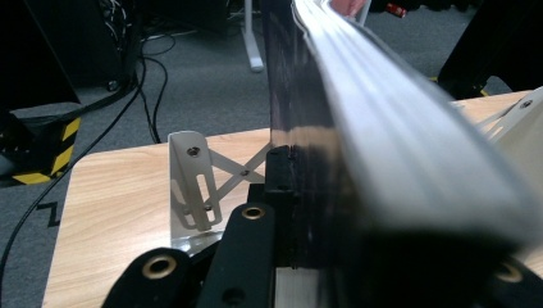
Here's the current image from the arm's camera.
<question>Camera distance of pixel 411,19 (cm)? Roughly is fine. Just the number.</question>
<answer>202</answer>
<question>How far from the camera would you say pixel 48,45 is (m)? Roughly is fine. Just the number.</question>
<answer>0.98</answer>
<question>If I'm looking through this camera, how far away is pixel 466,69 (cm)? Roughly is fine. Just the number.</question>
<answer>134</answer>
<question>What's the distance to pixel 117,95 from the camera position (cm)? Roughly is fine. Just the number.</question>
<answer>129</answer>
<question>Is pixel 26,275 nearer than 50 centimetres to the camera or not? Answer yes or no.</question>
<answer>no</answer>
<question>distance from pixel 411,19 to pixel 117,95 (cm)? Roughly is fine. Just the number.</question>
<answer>203</answer>
